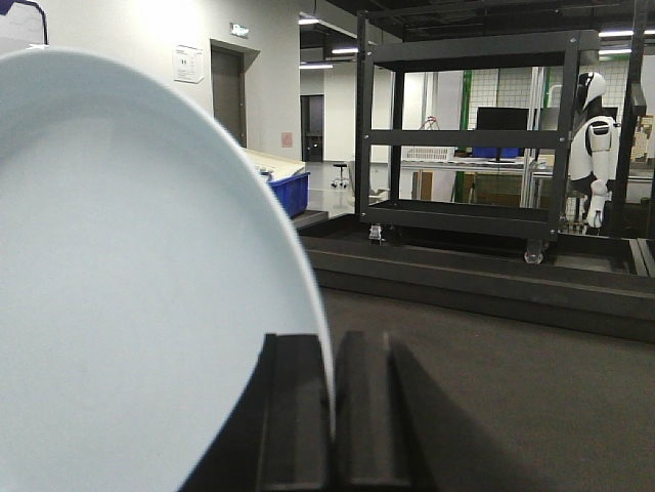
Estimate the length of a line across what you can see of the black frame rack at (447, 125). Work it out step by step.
Physical span ≈ 71.5 cm
Endpoints: (357, 118), (571, 136)
Apparent span = √((571 - 357)² + (136 - 118)²) = 215 px
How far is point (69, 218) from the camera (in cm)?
17.4
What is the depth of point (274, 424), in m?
0.082
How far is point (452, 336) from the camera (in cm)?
90.4
